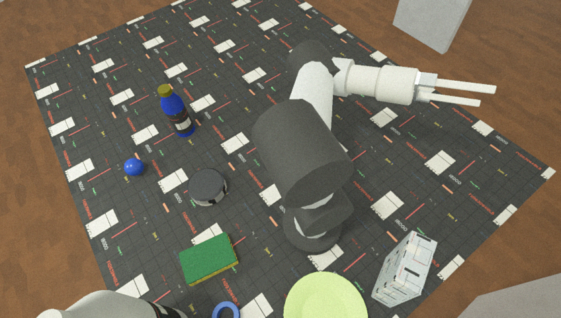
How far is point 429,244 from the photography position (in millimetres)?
447

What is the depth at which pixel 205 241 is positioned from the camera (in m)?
0.62

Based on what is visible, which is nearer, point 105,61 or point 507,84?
point 105,61

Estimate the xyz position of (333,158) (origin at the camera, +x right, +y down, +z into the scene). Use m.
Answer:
(0.057, -0.001, 0.321)

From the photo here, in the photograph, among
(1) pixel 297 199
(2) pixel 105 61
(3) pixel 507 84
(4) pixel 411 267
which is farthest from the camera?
(3) pixel 507 84

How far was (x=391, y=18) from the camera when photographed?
2228 millimetres

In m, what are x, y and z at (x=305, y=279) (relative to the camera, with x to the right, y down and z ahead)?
(0.048, 0.233, 0.576)

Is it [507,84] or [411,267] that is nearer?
[411,267]

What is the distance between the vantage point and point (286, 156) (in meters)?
0.33

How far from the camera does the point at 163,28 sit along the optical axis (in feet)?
3.47

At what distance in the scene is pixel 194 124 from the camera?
32.17 inches

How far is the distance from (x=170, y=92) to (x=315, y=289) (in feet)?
1.72

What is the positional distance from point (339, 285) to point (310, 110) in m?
0.37

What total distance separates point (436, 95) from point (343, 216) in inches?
11.90

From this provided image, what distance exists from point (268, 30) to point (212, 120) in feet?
1.35

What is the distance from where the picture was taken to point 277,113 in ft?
1.17

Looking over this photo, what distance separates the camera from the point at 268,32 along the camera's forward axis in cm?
101.2
